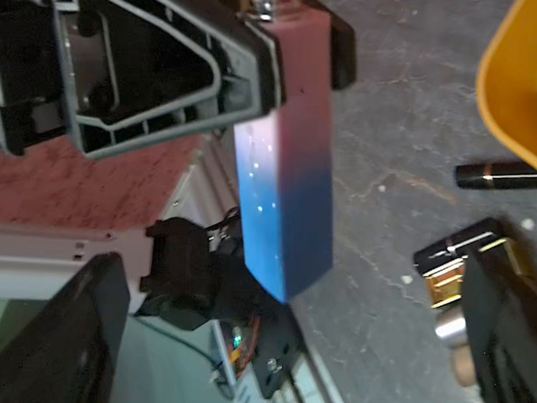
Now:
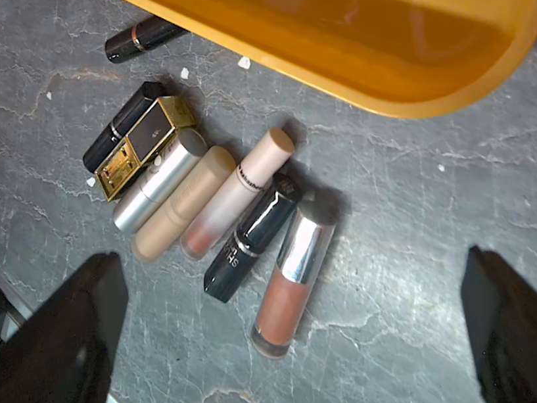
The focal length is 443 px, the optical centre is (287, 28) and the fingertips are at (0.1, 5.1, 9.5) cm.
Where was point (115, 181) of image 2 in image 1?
[441, 292]
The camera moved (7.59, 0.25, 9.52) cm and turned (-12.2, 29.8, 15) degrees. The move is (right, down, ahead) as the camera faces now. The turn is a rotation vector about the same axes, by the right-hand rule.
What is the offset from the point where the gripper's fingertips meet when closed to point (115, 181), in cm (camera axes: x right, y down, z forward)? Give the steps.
In image 1: (441, 292)
Lens distortion: small
Without the rotation = (441, 292) rotated by (12.2, -29.8, -15) degrees = (245, 152)
Shift in x = 245 - 115 = 130 px
Pixels from centre = 245 - 287 = -42 px
Depth = (focal length · move right - pixels from centre · move ahead) / shift = (443 · 7.59 - (-42) · 9.52) / 130 = (3362.37 - (-399.84)) / 130 = 3762.21 / 130 = 28.9 cm
Right of the camera ≈ -11.3 cm
Down from the camera ≈ 9.3 cm
Offset = (right, down, depth) - fingertips = (-11.3, 9.3, 28.9) - (0.1, 5.1, 9.5) = (-11.4, 4.2, 19.4) cm
Between the fingers? no
